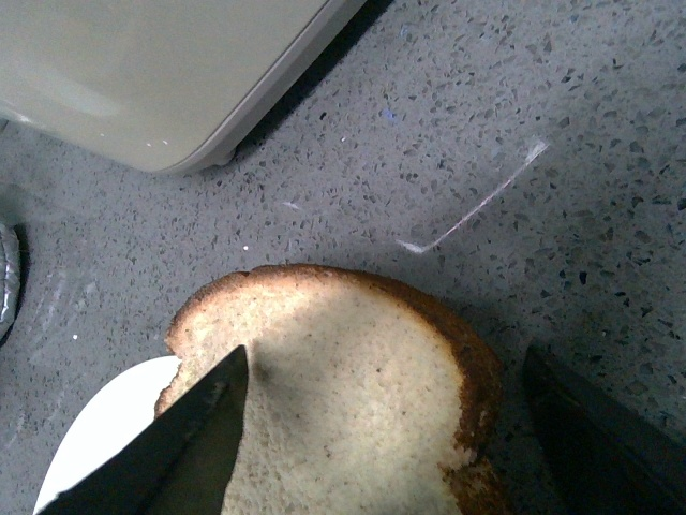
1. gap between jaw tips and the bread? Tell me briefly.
roughly 1.5 cm
